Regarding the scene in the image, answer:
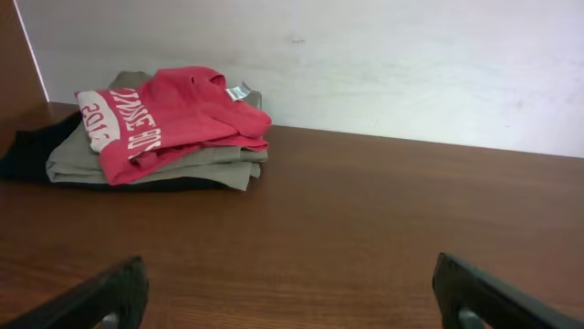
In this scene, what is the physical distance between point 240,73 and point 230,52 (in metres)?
0.043

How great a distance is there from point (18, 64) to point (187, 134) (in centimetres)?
44.2

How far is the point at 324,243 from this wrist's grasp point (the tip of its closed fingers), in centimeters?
25.8

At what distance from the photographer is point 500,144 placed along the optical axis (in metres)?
0.621

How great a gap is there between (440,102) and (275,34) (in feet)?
1.143

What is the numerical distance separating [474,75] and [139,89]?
0.603 metres

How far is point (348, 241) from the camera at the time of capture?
0.349 metres

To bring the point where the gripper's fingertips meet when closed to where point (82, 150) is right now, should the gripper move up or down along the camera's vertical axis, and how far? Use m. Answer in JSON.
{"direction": "up", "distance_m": 0.053}

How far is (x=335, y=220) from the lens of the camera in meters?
0.380

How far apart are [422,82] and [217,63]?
398 millimetres

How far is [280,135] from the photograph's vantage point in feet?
1.921

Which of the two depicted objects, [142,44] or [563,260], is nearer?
[563,260]

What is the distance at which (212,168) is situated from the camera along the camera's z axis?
0.395 meters

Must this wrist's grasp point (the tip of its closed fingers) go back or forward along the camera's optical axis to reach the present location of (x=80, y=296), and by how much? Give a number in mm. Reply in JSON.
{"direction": "back", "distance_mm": 28}

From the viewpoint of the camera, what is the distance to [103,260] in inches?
11.56

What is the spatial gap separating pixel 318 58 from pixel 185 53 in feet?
0.845

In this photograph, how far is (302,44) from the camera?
55.0cm

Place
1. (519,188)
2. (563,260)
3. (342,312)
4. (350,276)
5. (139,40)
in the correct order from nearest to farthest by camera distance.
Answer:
(342,312), (350,276), (563,260), (519,188), (139,40)

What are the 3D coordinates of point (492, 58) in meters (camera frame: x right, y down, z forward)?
(0.366, -0.197, 0.540)

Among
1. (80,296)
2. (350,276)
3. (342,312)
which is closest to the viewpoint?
(80,296)

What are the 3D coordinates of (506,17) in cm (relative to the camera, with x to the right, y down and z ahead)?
(37.0, -25.5, 50.8)

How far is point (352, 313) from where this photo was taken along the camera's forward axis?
0.270 meters

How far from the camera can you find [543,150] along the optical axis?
62.0 cm

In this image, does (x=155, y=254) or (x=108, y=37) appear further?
(x=108, y=37)

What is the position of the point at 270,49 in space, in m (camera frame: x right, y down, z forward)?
(-0.043, -0.218, 0.558)

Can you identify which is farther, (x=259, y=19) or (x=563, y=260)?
(x=259, y=19)

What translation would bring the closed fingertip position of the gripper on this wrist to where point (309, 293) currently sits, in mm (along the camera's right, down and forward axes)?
(17, 90, 189)
